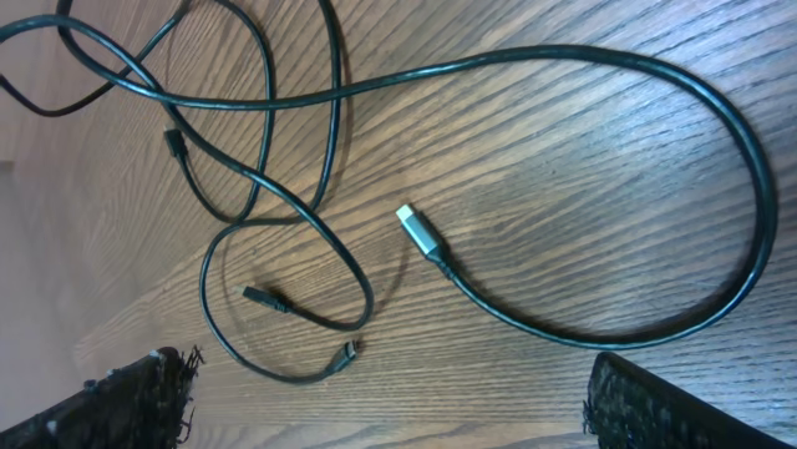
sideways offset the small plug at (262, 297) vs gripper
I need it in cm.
9.8 cm left
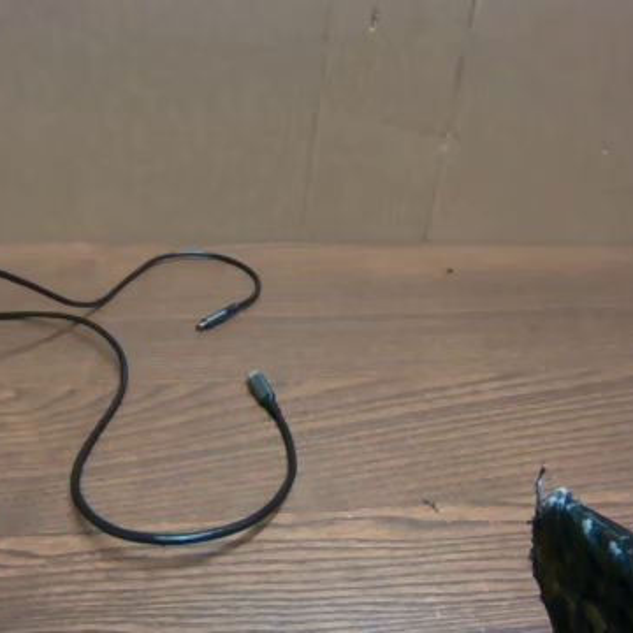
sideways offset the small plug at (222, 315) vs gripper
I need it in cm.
3.6 cm left
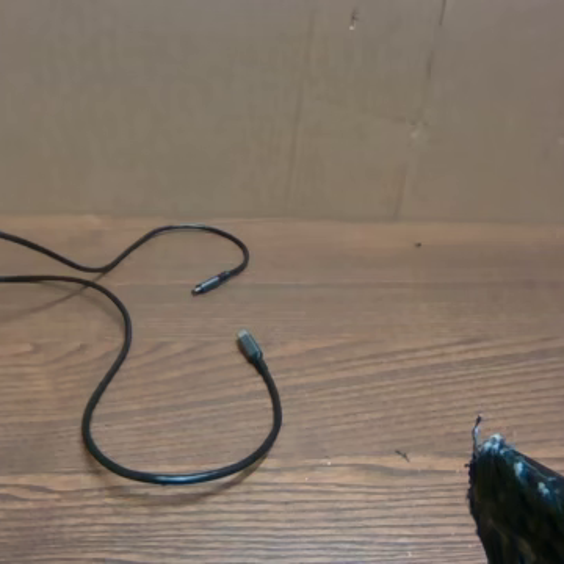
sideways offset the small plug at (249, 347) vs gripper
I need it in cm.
1.4 cm right
